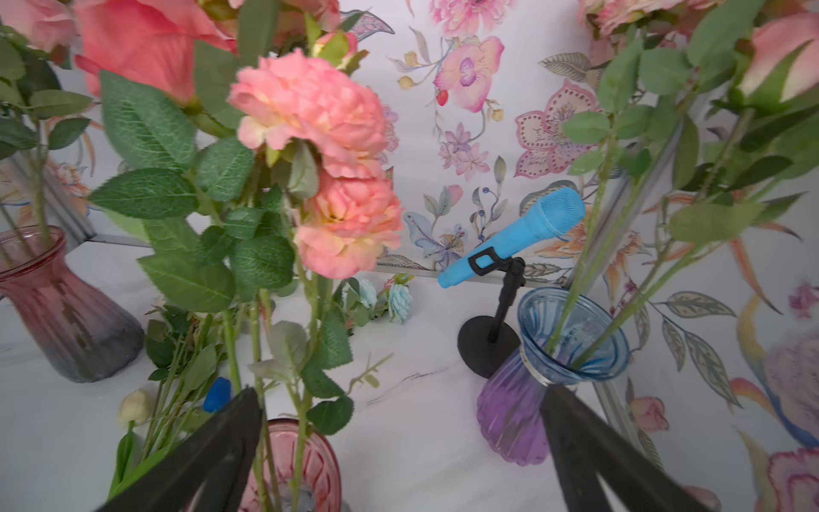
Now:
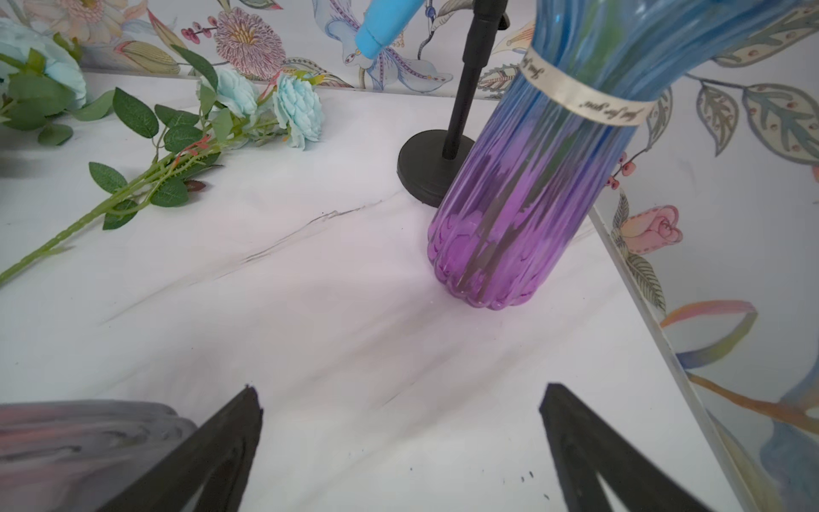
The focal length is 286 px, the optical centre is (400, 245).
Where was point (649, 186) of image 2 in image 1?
[643, 377]
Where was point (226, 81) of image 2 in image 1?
[363, 288]
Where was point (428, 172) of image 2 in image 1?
[478, 350]
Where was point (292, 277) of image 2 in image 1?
[393, 419]
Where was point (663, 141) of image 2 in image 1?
[648, 348]
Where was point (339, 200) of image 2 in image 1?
[421, 365]
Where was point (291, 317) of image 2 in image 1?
[393, 448]
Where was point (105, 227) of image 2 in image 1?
[296, 372]
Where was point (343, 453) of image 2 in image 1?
out of view
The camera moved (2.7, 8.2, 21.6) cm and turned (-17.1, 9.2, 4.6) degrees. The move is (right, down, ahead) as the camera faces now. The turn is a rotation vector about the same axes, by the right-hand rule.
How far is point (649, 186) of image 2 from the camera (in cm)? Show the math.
Same point in image 1: (643, 377)
Lens distortion: small
Without the rotation = (643, 377) rotated by (17.1, -9.2, -4.6) degrees = (564, 261)
Shift in x = 564 - 649 = -85 px
Pixels from centre = 564 - 400 = 164 px
Depth = (focal length * move right - pixels from centre * move ahead) / shift = (286 * 2.7 - 164 * 21.6) / (-85) = (772.2 - 3542.4) / (-85) = -2770.2 / (-85) = 32.6 cm
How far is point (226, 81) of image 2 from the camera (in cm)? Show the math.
Same point in image 1: (363, 288)
Lens distortion: small, but non-square pixels can throw off triangulation
Estimated depth ≈ 28.6 cm
